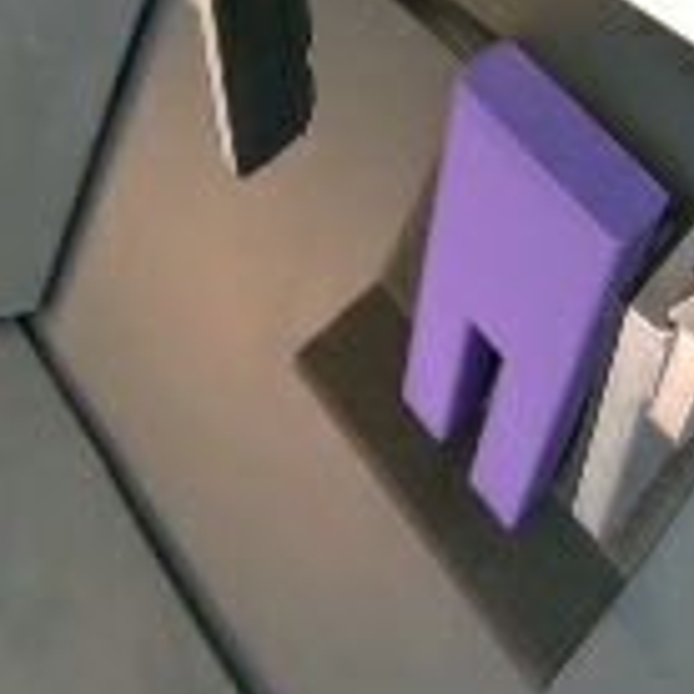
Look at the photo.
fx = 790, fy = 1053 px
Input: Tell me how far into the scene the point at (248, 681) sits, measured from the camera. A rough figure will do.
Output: about 345 mm
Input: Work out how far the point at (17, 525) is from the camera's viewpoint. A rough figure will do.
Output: about 374 mm
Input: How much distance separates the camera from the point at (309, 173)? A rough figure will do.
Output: about 319 mm
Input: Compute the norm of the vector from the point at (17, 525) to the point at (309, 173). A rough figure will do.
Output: about 190 mm
